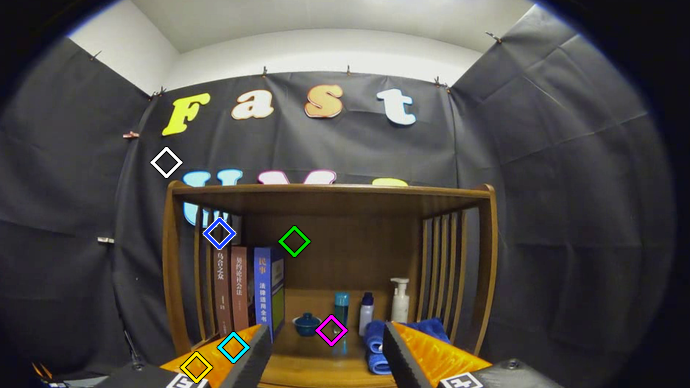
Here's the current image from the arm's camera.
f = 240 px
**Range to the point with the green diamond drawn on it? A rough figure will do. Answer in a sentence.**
The depth at the point with the green diamond drawn on it is 68 centimeters.

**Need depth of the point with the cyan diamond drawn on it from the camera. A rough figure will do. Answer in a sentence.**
From where the picture was taken, the point with the cyan diamond drawn on it is about 9 centimeters away.

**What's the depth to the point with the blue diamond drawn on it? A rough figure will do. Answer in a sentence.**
The picture puts the point with the blue diamond drawn on it at a depth of 52 centimeters.

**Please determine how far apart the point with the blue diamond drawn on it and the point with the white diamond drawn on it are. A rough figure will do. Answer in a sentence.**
From the point with the blue diamond drawn on it to the point with the white diamond drawn on it it is 93 centimeters.

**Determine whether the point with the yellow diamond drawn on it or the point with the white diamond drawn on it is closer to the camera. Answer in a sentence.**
Between the point with the yellow diamond drawn on it and the point with the white diamond drawn on it, the one closer to the camera is the point with the yellow diamond drawn on it.

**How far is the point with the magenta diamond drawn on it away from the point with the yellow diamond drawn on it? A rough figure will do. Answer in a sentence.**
The point with the magenta diamond drawn on it and the point with the yellow diamond drawn on it are 61 centimeters apart.

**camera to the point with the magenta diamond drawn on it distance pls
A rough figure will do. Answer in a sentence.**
The point with the magenta diamond drawn on it is at a depth of 57 centimeters.

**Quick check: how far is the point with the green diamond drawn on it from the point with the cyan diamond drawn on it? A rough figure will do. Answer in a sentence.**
Going straight from the point with the green diamond drawn on it to the point with the cyan diamond drawn on it covers 60 centimeters.

